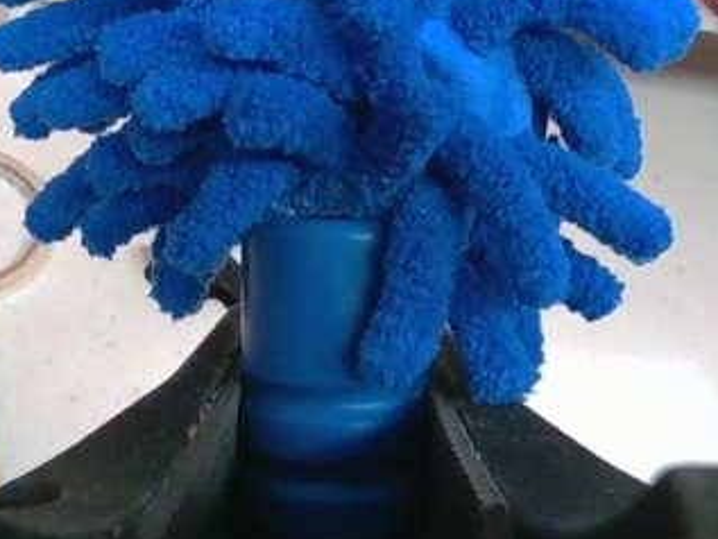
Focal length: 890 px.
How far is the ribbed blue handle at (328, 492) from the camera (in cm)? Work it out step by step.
Real span ≈ 2.1 cm
Edge pixels: (242, 492), (421, 493)
Span in the image = √((421 - 242)² + (493 - 492)²) = 179 px
Distance from the camera = focal length · real span / span in the image = 890 · 2.1 / 179 = 10.4 cm
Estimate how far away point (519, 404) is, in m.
0.102
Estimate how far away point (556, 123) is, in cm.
11.1
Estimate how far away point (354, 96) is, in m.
0.096
